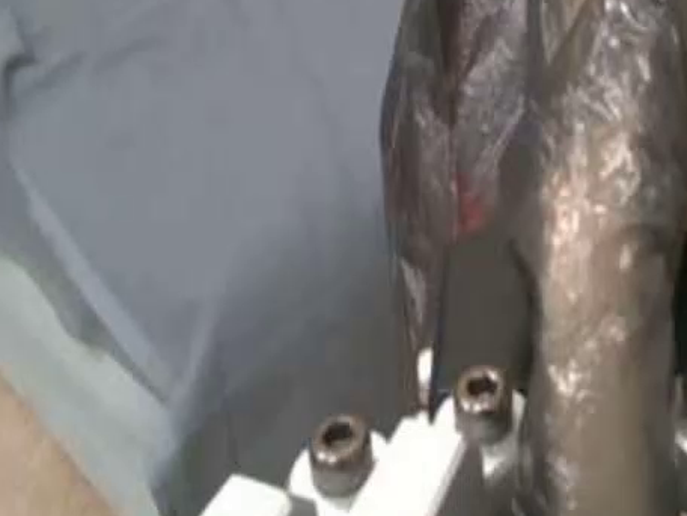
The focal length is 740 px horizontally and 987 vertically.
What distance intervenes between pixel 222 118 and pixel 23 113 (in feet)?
0.384

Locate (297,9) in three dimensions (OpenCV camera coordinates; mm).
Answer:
(-32, -137, 549)

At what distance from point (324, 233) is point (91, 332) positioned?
0.455 feet

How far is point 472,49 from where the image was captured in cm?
14.7

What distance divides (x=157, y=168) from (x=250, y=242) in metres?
0.079

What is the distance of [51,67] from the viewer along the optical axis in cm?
51.5

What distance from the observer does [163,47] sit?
52.2 centimetres

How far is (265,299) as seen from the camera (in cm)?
37.0

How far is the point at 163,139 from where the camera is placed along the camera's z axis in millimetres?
450

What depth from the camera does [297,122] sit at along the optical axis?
450mm

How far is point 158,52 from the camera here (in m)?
0.519

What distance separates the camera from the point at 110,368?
17.33 inches

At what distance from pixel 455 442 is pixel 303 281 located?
28.7 centimetres

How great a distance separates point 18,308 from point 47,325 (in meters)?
0.052

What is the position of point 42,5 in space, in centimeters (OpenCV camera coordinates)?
(-21.4, -13.9, 57.8)

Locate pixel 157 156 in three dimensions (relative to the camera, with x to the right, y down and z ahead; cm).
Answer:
(-10.2, -4.4, 43.9)

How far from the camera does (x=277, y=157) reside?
16.95 inches
